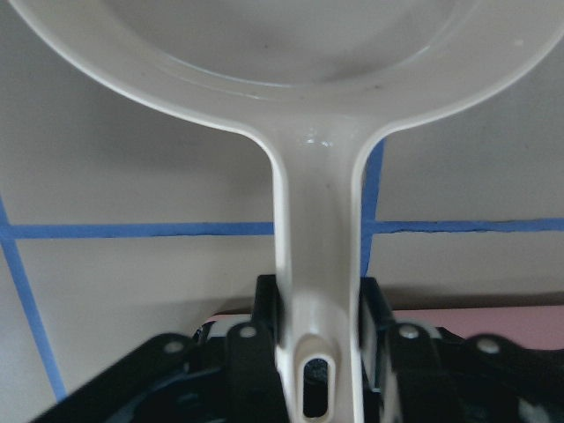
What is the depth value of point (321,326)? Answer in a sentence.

The depth at point (321,326) is 0.147 m.

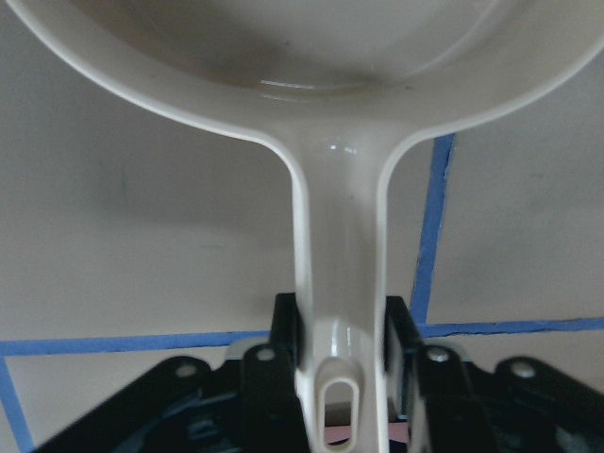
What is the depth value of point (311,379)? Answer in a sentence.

The depth at point (311,379) is 0.147 m.

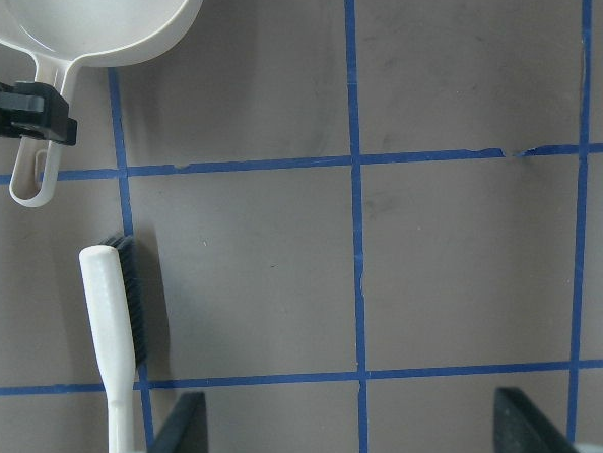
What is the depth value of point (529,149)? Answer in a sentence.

The depth at point (529,149) is 0.480 m.

